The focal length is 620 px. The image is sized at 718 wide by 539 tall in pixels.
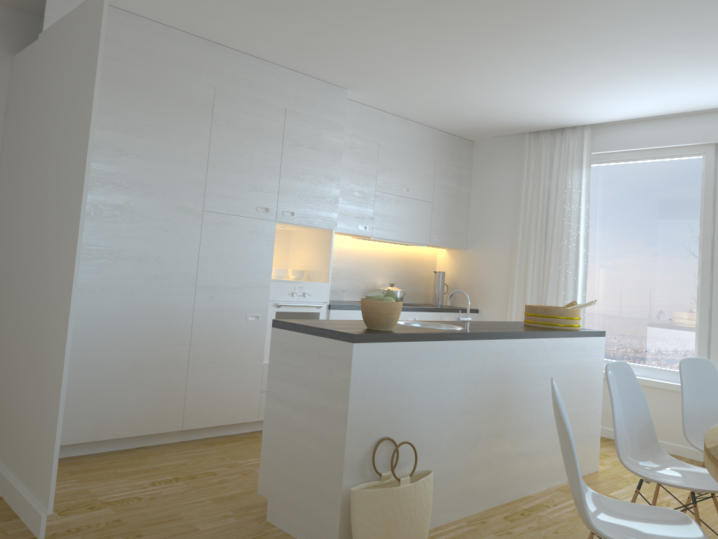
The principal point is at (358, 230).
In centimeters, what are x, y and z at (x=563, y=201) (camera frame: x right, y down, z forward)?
(188, -26, 569)

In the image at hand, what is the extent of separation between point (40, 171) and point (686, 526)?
10.5ft

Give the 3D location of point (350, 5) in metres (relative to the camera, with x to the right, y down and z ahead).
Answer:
(-0.05, -1.26, 3.48)

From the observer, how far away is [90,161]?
107 inches

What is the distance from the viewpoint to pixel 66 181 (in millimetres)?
2872

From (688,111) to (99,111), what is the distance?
4.36 metres

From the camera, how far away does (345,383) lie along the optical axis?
268 cm

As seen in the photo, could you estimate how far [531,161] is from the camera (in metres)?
5.99

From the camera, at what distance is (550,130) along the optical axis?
5889 mm

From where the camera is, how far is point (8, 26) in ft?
12.8

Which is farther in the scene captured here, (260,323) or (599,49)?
(260,323)

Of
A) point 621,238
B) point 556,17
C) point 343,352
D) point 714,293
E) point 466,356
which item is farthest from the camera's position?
point 621,238

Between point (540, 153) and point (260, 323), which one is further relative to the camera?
point (540, 153)

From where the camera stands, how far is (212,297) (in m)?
4.23

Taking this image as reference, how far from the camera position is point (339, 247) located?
580cm

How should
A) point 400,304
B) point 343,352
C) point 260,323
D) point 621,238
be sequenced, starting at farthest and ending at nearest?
point 621,238 → point 260,323 → point 400,304 → point 343,352

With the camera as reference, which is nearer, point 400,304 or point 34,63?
point 400,304

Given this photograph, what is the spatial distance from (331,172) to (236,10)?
161 centimetres

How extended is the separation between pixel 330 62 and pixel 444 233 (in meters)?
2.43

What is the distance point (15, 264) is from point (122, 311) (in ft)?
2.26

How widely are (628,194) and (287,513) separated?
4.05 metres

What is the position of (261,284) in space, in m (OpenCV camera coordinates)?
(-0.71, 0.39, 4.50)

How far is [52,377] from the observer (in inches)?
108
